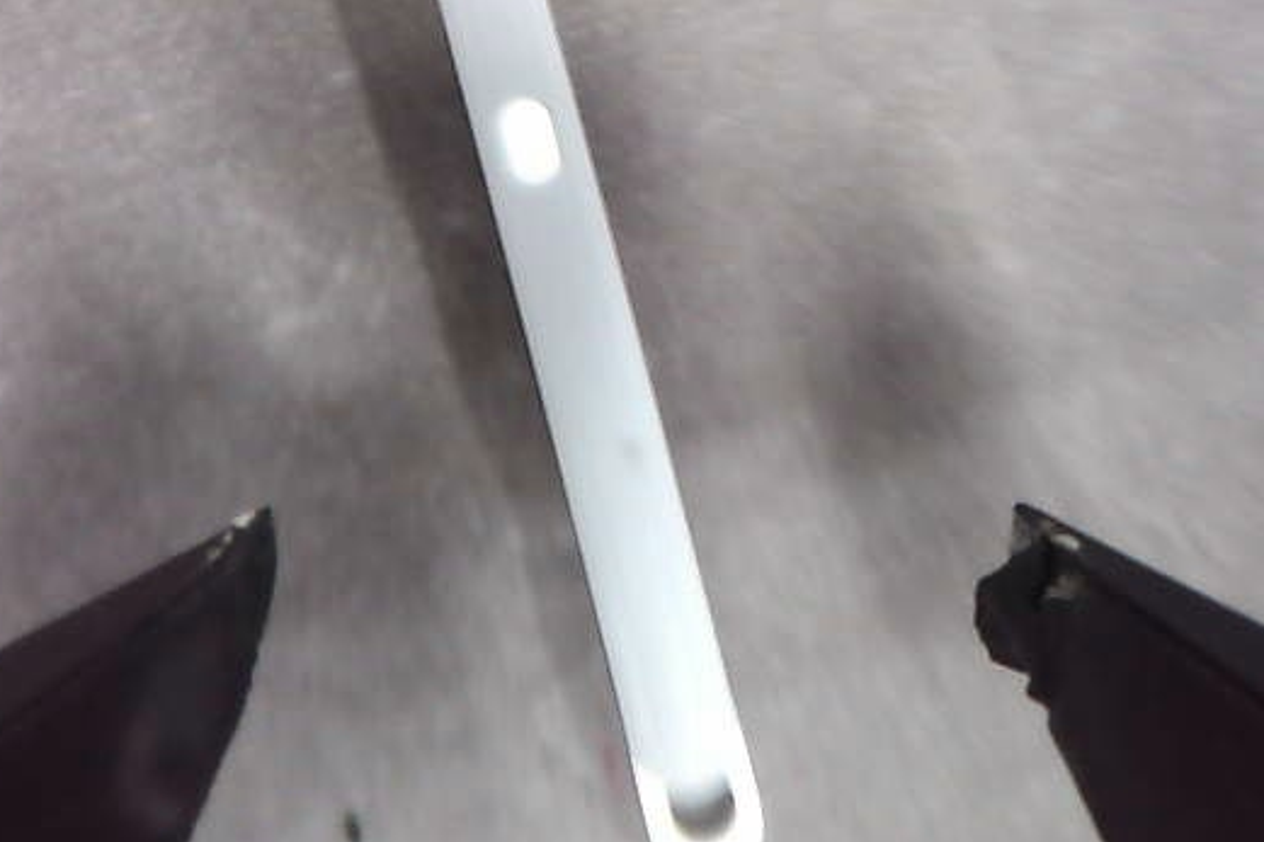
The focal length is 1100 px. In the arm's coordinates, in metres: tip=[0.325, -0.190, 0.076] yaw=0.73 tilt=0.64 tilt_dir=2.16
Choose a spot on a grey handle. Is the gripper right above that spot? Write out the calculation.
Grey handle: at (588, 374)
Where the gripper would land: (610, 572)
Offset right in the picture ≈ -0.005 m
Offset up in the picture ≈ 0.032 m
Picture right, in the arm's axes = (cos(yaw), sin(yaw)) = (cos(0.73), sin(0.73)) = (0.745, 0.667)
Picture up, in the arm's axes = (-sin(yaw), cos(yaw)) = (-0.667, 0.745)
Move = offset right × picture right + offset up × picture up = -0.005 × (0.745, 0.667) + 0.032 × (-0.667, 0.745) = (-0.025, 0.021) m
New position = tip + move = (0.325, -0.190) + (-0.025, 0.021) = (0.300, -0.169) m
Distance to move = √((-0.025)² + 0.021²) = 0.033 m
Lined up (within 0.02 m)? 0.033 ≥ 0.02, so no
